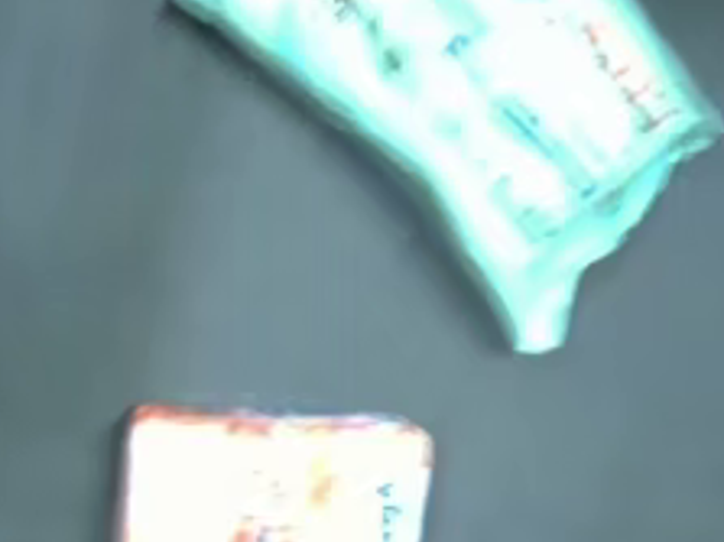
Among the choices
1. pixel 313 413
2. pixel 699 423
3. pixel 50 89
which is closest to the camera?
pixel 50 89

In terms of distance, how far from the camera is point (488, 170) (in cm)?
24.9

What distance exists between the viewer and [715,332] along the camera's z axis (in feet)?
1.00

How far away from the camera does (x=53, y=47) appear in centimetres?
25.1

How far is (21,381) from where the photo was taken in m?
0.26

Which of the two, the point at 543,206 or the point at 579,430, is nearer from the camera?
the point at 543,206

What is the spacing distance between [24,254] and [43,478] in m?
0.06

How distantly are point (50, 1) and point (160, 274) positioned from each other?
2.69 inches

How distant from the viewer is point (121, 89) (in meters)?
0.26

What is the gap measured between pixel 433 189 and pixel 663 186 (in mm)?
82

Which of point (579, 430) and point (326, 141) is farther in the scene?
point (579, 430)

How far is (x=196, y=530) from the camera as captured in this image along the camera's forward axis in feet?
0.82

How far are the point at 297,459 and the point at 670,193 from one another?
0.13 m

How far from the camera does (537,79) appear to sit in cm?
25.1

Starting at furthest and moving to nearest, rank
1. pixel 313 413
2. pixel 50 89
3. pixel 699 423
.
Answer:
pixel 699 423 → pixel 313 413 → pixel 50 89

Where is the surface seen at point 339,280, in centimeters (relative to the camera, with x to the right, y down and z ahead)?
(-0.6, 0.3, 27.6)

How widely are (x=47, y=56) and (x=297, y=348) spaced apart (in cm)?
9.3

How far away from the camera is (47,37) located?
0.820ft

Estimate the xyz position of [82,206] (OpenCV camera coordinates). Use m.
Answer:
(-0.068, -0.015, 0.257)

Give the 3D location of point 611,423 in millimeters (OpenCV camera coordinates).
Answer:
(72, 44, 300)

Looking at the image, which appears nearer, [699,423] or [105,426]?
[105,426]

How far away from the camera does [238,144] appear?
265 millimetres

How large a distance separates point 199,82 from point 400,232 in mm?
63
